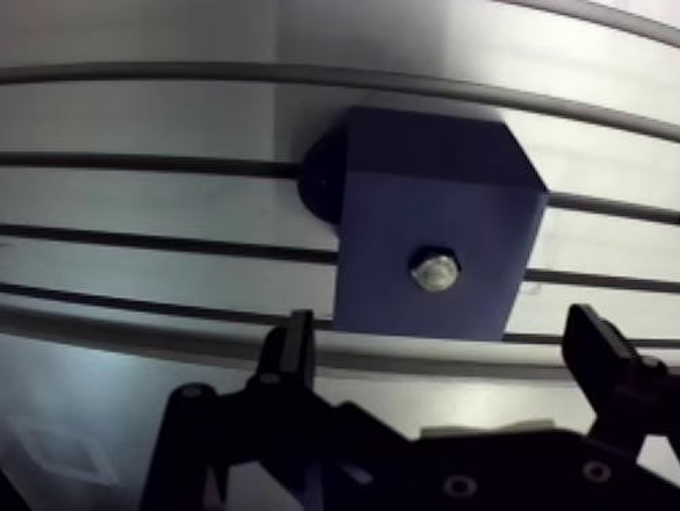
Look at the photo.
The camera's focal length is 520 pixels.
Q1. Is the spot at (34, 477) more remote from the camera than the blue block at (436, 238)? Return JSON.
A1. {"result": true}

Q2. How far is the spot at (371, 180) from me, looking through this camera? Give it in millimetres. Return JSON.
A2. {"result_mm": 178}

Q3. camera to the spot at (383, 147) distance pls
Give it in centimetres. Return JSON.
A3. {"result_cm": 19.5}

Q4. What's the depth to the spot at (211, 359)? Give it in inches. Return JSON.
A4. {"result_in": 12.6}

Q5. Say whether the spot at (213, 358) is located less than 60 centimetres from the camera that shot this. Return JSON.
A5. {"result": true}

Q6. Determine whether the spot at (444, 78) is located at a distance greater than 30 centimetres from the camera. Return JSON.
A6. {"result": false}

